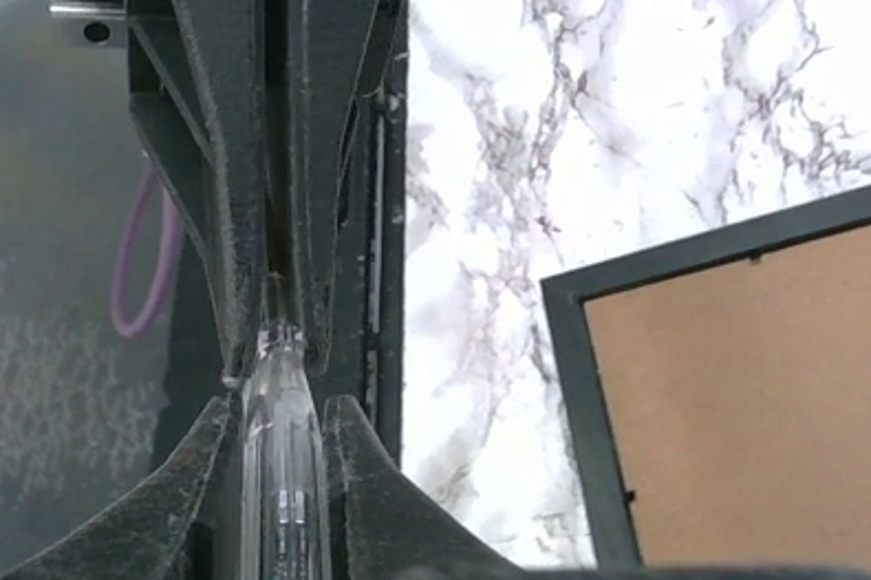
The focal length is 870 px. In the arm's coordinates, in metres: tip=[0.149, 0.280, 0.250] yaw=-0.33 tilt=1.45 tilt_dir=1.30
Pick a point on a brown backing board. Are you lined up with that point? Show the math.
Brown backing board: at (819, 398)
Where the gripper would land, going straight down: (295, 412)
Offset right in the picture ≈ 0.105 m
Offset up in the picture ≈ 0.078 m
Picture right, in the arm's axes = (cos(yaw), sin(yaw)) = (cos(-0.33), sin(-0.33)) = (0.946, -0.324)
Picture up, in the arm's axes = (-sin(yaw), cos(yaw)) = (0.324, 0.946)
Move = offset right × picture right + offset up × picture up = 0.105 × (0.946, -0.324) + 0.078 × (0.324, 0.946) = (0.125, 0.040) m
Goal = tip + move = (0.149, 0.280) + (0.125, 0.040) = (0.274, 0.320) m
Distance to move = √(0.125² + 0.040²) = 0.131 m
Lined up (within 0.02 m)? 0.131 ≥ 0.02, so no
